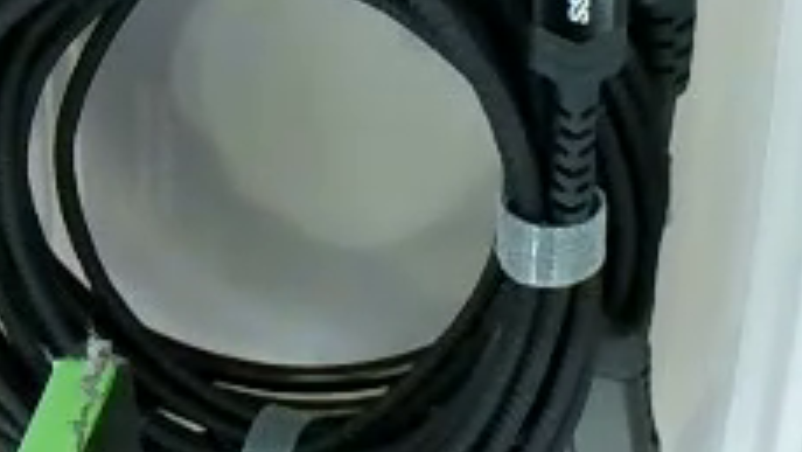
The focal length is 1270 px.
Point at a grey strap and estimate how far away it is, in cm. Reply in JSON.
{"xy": [544, 254], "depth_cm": 22.0}
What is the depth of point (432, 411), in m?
0.24
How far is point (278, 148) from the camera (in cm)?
28.2
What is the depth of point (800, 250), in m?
0.18
